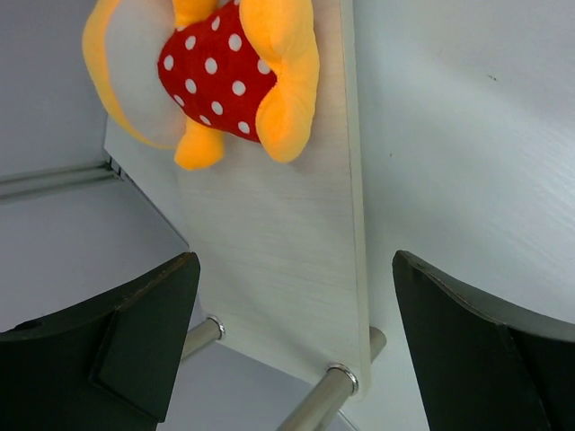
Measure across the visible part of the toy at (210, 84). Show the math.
Real size ≈ 14.3 cm
Endpoints: (95, 84), (316, 84)
Size in pixels = 316 − 95 = 221 px
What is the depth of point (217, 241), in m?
0.34
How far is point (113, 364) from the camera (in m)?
0.08
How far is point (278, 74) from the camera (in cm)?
18.6
